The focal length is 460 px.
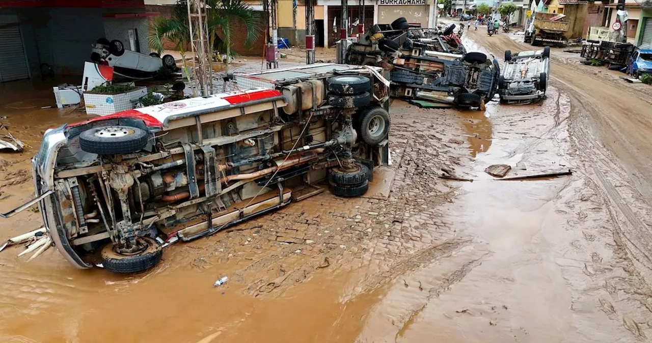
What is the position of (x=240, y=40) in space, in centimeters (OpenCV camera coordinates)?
(-546, -836, 2917)

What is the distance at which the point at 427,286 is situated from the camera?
5.61 metres

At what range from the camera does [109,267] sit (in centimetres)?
551

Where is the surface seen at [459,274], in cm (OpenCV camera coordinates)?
(172, 133, 589)

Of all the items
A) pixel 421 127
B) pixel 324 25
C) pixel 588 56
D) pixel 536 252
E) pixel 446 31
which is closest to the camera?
pixel 536 252

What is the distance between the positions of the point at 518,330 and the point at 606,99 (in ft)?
46.7

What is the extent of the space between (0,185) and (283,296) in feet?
20.4

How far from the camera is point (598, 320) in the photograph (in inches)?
199

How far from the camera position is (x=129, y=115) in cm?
604

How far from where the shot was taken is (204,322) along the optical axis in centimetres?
492

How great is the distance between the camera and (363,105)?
7.88 meters

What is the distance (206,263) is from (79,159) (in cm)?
203

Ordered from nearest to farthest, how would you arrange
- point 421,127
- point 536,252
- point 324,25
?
point 536,252, point 421,127, point 324,25

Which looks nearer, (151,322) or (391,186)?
(151,322)

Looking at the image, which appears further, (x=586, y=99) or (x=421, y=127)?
(x=586, y=99)

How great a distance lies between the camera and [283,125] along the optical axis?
7.48 m

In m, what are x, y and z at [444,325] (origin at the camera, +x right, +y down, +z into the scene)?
(1.28, 1.65, 4.91)

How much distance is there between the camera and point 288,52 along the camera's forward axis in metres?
29.6

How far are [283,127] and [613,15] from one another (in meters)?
31.2

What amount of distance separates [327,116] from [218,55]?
58.7 ft

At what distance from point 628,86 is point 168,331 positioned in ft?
64.6

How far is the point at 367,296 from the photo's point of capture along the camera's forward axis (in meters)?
5.40
